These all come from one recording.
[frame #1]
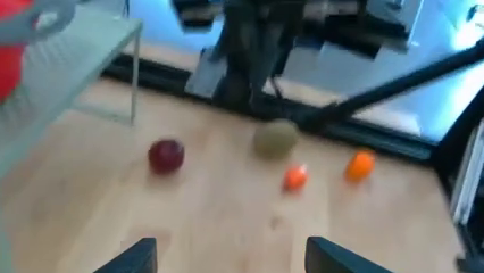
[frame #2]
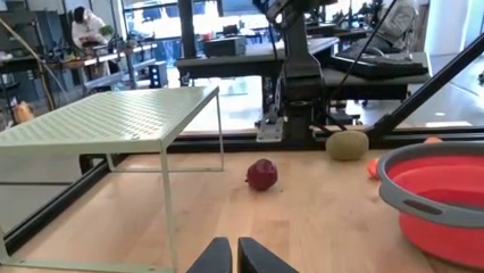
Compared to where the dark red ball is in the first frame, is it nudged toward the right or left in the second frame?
Right.
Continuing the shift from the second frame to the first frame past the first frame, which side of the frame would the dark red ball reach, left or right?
Left.
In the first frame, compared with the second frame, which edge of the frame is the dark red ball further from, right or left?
Right.
